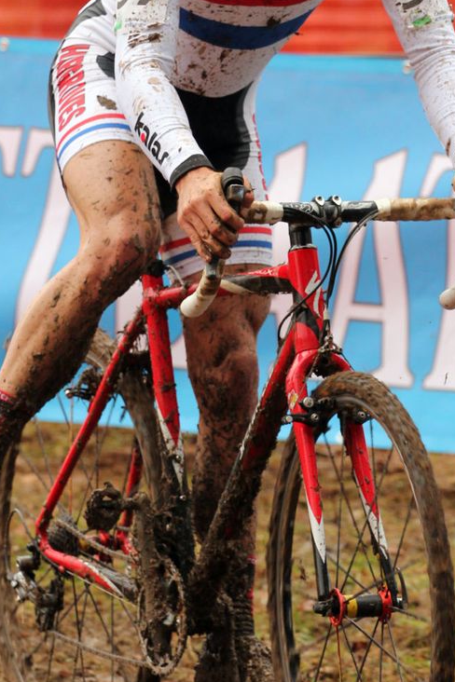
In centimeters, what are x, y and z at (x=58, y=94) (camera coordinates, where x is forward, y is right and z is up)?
(951, -47, 69)

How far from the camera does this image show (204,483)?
371 inches

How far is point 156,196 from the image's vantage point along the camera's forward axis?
348 inches

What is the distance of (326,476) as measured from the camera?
555 inches

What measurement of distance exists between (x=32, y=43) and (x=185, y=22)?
6090 mm

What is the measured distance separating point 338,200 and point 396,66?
6572mm

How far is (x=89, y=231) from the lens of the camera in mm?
8736

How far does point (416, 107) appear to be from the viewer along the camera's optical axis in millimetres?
14265

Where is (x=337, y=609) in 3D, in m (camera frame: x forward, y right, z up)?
(7.92, 0.25, -0.62)

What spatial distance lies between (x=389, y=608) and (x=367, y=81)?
695cm

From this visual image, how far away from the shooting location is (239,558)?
29.6 ft

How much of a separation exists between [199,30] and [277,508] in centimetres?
142

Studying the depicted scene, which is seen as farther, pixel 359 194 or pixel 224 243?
pixel 359 194

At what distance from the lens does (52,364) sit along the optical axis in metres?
8.77

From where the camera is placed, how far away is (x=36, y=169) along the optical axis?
49.1ft

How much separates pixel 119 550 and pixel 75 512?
0.46 m

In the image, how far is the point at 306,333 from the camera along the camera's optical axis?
8215 millimetres

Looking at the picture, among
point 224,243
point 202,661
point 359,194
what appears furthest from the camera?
point 359,194

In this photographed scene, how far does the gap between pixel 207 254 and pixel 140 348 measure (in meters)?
1.95

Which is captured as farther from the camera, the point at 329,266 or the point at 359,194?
the point at 359,194

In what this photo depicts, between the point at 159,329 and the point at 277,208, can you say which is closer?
the point at 277,208

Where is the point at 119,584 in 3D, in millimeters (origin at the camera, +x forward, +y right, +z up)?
(9263, -292, -661)

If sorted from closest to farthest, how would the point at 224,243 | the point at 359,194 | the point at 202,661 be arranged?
the point at 224,243, the point at 202,661, the point at 359,194
